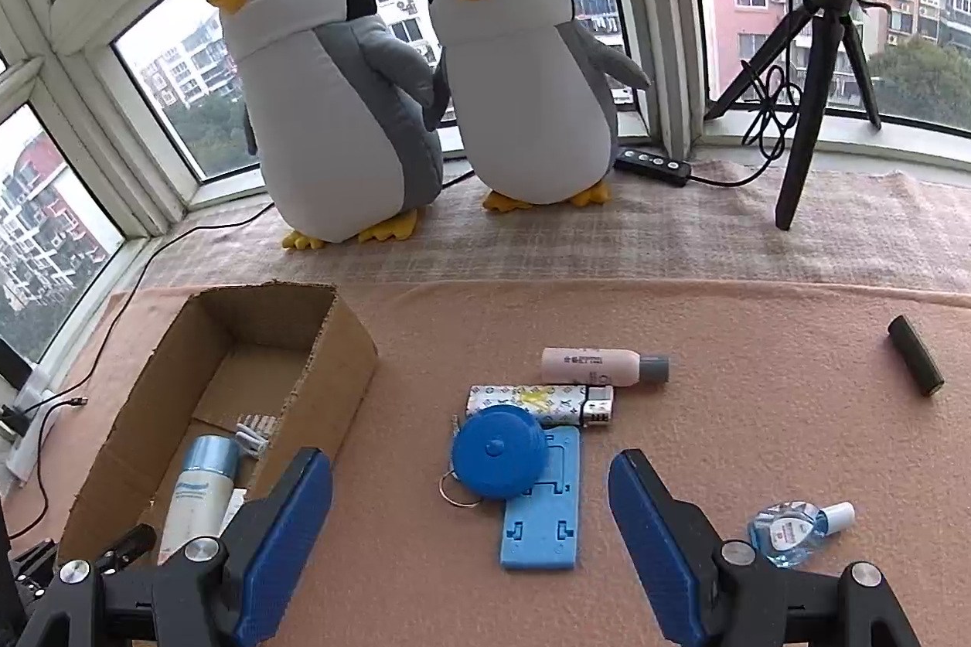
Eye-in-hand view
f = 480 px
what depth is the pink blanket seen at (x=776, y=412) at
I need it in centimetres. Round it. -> 22 centimetres
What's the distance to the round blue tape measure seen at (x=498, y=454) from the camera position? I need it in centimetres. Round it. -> 23 centimetres
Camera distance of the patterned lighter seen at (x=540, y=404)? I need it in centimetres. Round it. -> 26 centimetres
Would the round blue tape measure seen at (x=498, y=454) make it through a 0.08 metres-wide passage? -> yes
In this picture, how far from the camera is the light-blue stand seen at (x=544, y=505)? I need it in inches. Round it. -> 9 inches
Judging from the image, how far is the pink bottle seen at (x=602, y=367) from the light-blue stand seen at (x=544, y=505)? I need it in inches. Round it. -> 3 inches
